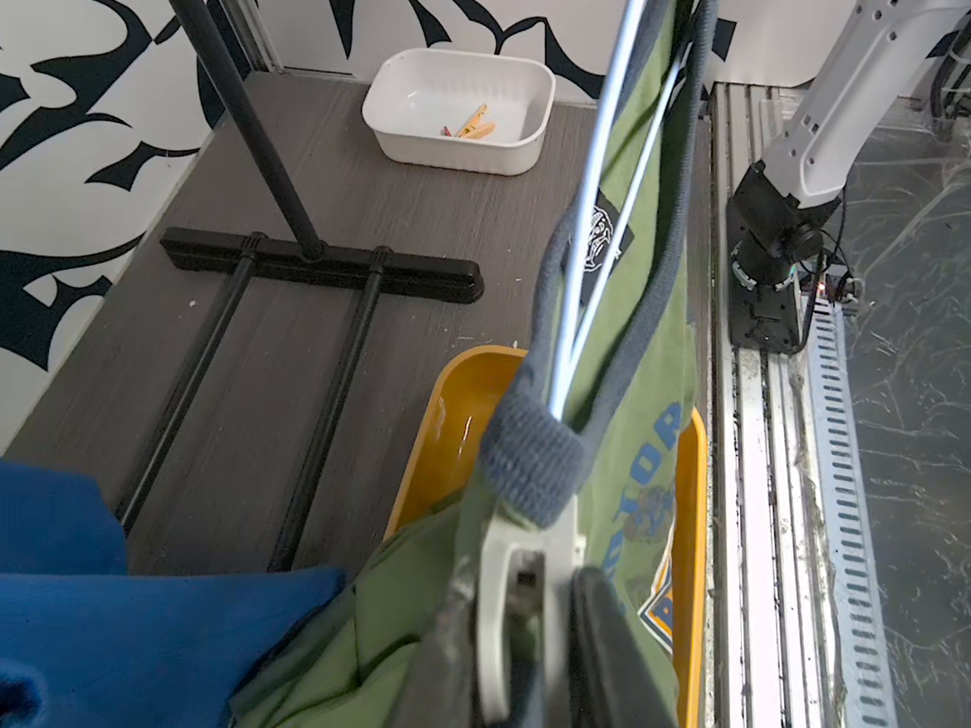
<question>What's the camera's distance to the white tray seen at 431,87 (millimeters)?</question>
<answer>About 820 millimeters.</answer>
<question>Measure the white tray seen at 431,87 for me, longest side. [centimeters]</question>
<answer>I'd put the white tray seen at 431,87 at 24.8 centimeters.</answer>
